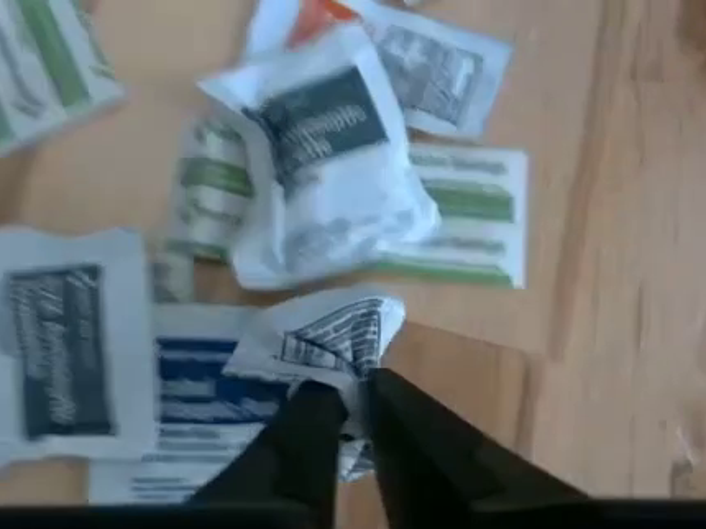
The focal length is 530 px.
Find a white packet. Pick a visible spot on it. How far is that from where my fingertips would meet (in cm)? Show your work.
Where the fingertips would meet: pixel (360, 386), depth ≈ 10.9 cm
White packet: pixel (307, 104), depth ≈ 12.4 cm
Ahead = object depth − fingertip depth = 12.4 − 10.9 = 1.5 cm
Right of the fingertips ≈ -1.1 cm
Down from the fingertips ≈ -6.3 cm
Total distance = √(ahead² + right² + down²) = √(1.5² + (-1.1)² + (-6.3)²) = 6.6 cm
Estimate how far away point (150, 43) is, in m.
0.127
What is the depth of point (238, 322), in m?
0.116
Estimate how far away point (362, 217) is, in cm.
12.2
